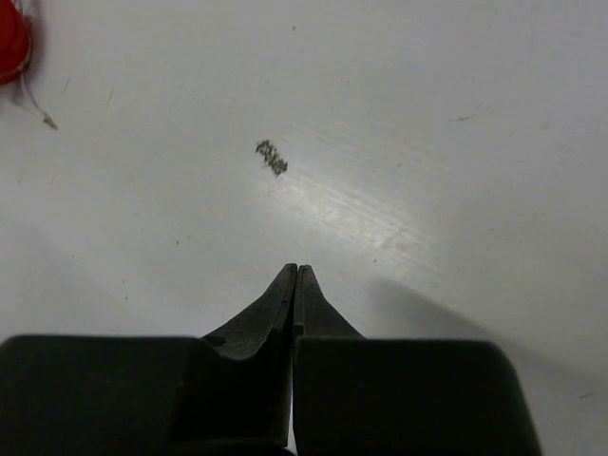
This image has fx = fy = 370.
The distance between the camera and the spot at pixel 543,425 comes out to 167mm.
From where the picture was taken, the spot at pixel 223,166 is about 257mm away.
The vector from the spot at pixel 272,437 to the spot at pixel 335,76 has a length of 208mm.
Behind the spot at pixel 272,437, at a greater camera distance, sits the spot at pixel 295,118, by 166mm.
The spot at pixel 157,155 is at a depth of 284mm.
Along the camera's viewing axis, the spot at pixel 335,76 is 230mm out.
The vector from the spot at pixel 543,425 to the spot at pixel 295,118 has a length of 209mm.
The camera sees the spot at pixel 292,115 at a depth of 240mm.
